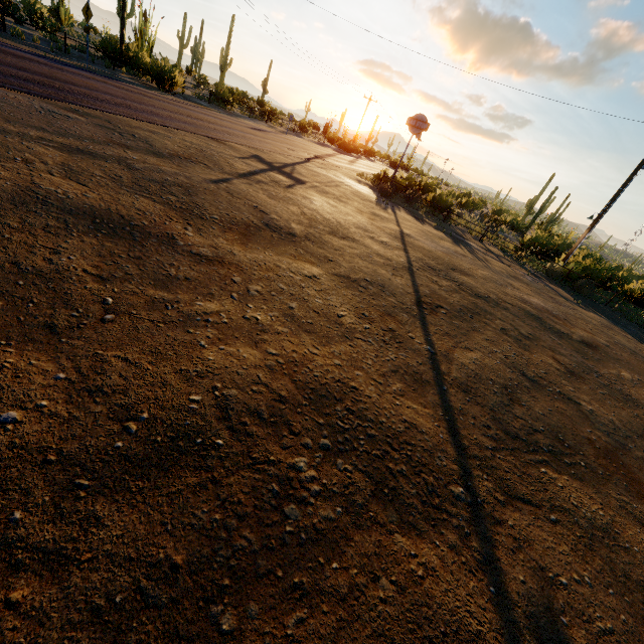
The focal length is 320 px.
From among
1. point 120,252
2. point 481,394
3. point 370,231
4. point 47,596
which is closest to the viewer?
point 47,596

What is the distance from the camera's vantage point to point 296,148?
70.9 ft

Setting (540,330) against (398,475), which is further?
(540,330)

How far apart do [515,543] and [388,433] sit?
138 centimetres

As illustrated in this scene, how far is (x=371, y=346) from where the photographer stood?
4621mm

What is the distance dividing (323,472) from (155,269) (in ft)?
10.4

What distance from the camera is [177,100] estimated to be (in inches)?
747

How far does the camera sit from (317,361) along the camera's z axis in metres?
3.80

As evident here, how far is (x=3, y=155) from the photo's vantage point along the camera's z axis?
4.59 metres

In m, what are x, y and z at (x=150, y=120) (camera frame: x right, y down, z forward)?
(-5.47, -6.44, 10.27)

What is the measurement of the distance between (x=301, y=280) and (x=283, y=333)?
1640 millimetres

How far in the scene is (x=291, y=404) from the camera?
3123mm

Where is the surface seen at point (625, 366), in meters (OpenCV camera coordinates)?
(8.29, 1.22, 8.80)

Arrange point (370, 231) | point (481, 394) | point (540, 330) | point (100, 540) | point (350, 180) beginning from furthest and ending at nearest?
point (350, 180), point (370, 231), point (540, 330), point (481, 394), point (100, 540)

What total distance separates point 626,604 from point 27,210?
23.8ft

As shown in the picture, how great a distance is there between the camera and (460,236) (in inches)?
702

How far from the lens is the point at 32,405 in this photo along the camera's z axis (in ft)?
7.14

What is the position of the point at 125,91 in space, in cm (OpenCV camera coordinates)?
(-842, -988, 1378)

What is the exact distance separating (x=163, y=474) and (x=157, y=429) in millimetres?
351

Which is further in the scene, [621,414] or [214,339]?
[621,414]

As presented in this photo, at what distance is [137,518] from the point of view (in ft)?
6.35

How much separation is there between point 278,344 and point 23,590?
8.68 ft

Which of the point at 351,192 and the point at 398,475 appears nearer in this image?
the point at 398,475
